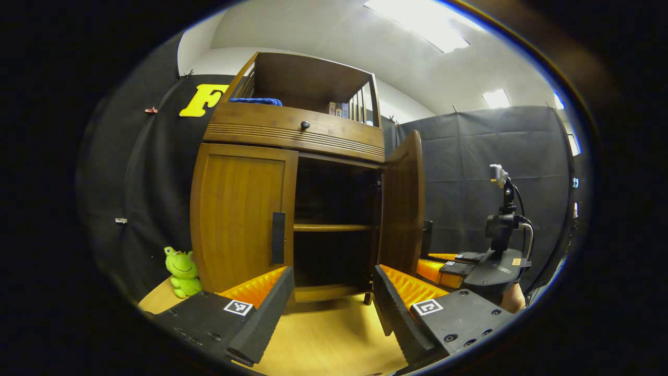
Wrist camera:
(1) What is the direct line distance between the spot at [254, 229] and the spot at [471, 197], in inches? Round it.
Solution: About 50 in apart.
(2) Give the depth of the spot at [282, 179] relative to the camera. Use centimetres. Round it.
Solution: 41 cm.
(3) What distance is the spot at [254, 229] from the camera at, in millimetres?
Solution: Around 378 mm.
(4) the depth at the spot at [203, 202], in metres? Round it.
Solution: 0.33 m.
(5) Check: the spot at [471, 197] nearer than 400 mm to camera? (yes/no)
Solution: no
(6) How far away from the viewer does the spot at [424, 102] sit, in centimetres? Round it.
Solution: Around 221 cm.
